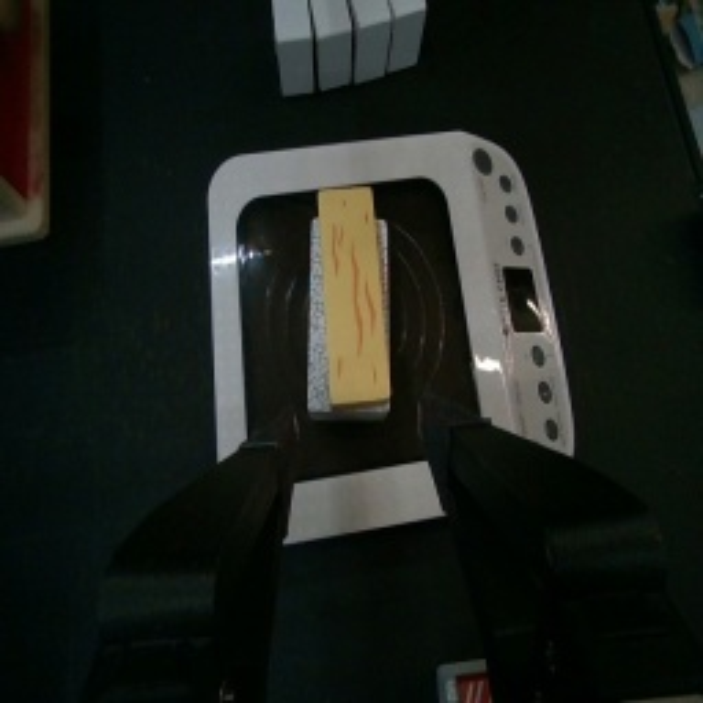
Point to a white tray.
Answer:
(254, 221)

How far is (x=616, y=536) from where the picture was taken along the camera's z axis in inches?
2.85

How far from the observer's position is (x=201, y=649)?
0.225 ft

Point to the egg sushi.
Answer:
(358, 297)

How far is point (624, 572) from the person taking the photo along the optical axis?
0.072 m

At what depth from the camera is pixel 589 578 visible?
7.1 centimetres

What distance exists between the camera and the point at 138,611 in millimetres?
69

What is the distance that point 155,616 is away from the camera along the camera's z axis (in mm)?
69

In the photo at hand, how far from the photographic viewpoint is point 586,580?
71 millimetres
